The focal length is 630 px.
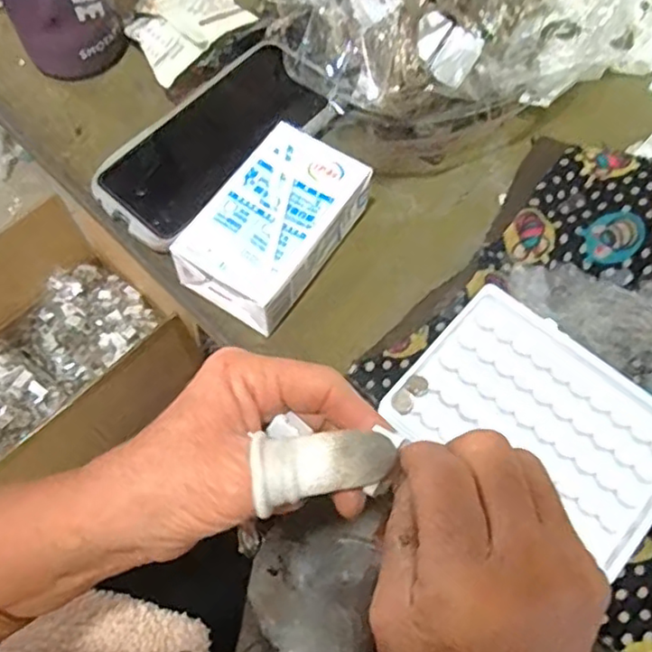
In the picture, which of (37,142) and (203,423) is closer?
(203,423)

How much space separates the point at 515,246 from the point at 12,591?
1.028ft

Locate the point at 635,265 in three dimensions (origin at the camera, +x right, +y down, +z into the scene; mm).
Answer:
(175, -34, 374)

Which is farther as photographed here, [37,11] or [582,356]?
[37,11]

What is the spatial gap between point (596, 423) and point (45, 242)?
81.6 centimetres

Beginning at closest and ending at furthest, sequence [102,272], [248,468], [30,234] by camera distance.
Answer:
[248,468] → [30,234] → [102,272]

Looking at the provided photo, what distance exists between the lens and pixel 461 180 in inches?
16.49

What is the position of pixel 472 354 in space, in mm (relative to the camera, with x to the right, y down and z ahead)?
(77, 15, 338)

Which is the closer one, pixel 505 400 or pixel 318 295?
pixel 505 400

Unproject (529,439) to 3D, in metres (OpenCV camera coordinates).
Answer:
(0.101, 0.057, 0.319)

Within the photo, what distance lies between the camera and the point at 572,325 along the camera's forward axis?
0.365 m

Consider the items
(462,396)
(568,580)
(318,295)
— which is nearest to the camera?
(568,580)

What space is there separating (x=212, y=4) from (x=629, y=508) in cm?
40.7

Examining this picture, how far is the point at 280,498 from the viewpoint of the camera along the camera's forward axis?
0.234 metres

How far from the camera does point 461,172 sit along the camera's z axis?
0.421m

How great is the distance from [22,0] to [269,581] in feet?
2.278

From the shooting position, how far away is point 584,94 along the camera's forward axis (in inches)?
17.91

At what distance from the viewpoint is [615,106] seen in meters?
0.452

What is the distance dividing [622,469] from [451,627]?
17.4 centimetres

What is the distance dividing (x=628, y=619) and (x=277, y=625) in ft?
1.898

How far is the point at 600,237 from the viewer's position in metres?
0.377

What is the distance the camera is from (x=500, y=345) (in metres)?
0.340

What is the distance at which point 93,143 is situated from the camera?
0.421 metres
